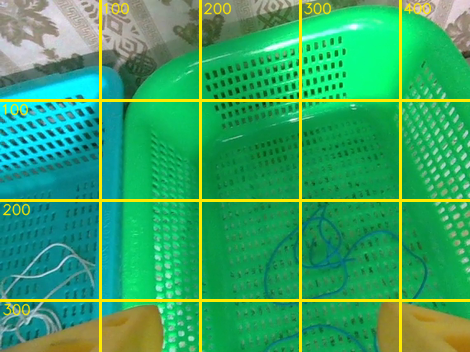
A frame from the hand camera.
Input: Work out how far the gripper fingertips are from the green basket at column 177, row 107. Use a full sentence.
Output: Measured from the fingertips, the green basket at column 177, row 107 is 10 in away.
